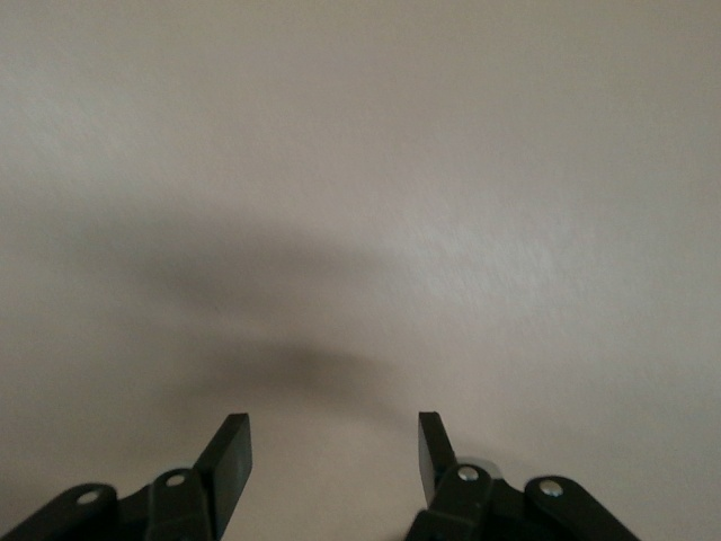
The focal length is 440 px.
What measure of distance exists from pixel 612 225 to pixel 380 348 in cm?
14.5

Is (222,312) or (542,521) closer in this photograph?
(542,521)

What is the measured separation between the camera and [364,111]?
0.235 metres

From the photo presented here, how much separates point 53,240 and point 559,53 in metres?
0.294

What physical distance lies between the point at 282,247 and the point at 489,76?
146 mm

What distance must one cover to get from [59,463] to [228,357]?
0.112m

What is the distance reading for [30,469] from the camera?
23.9 cm

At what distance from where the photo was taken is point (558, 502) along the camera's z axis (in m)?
0.099

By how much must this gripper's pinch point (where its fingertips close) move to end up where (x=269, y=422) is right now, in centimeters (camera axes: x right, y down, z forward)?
(-4.1, 2.3, 7.6)

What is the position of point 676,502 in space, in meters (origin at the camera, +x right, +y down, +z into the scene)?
(0.177, 0.130, 0.244)

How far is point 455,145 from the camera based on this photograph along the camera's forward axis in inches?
9.30

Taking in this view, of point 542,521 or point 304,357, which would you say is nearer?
point 542,521

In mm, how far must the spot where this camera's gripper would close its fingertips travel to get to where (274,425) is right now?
89

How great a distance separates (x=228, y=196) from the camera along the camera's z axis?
0.235m

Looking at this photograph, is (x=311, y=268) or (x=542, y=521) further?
(x=311, y=268)

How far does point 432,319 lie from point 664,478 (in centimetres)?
16.0

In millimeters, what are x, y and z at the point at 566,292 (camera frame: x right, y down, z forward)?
(112, 11, 239)

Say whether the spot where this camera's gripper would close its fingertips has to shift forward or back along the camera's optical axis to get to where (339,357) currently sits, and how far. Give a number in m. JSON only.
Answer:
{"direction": "forward", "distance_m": 0.075}

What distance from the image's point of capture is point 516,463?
242 millimetres

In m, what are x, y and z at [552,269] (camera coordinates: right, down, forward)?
(0.104, -0.001, 0.239)

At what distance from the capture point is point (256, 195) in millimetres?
235

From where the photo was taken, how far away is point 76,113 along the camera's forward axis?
233mm

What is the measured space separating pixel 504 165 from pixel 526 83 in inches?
1.81

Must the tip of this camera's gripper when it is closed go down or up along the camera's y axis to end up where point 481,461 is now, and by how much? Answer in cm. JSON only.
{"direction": "down", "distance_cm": 4.6}

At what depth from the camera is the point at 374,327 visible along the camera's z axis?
0.783 ft
